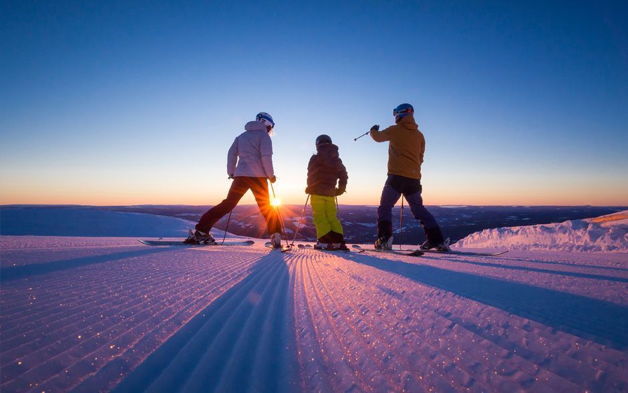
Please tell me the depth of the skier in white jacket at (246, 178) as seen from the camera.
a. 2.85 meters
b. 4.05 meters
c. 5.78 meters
b
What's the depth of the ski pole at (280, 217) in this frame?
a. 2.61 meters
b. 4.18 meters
b
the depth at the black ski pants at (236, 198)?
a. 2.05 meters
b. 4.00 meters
b
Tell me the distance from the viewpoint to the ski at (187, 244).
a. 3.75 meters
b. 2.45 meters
a
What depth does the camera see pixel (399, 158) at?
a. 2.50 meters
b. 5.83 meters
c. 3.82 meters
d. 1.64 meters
c
